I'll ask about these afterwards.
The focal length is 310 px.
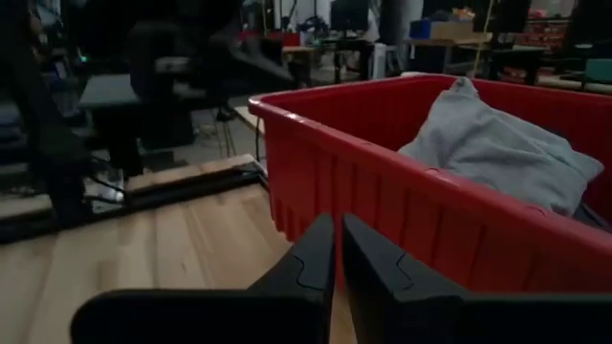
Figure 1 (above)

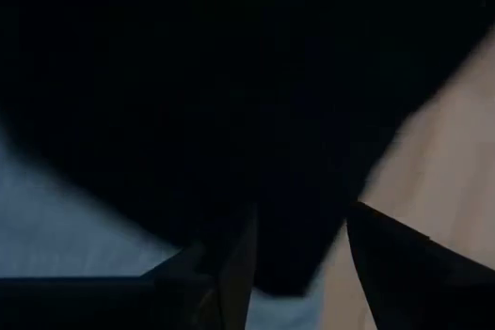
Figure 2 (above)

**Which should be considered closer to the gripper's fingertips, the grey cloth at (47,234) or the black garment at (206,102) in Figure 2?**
the black garment

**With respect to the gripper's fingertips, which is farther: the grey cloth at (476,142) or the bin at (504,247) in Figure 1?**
the grey cloth

